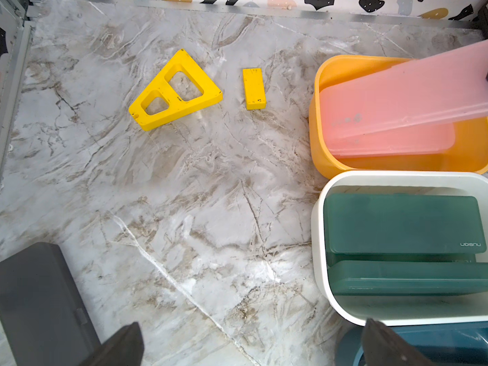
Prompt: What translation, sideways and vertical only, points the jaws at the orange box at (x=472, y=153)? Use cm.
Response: right by 31.4, then up by 0.2

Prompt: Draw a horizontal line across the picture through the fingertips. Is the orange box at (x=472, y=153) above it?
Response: yes

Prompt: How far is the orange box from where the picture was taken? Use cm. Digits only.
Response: 32.6

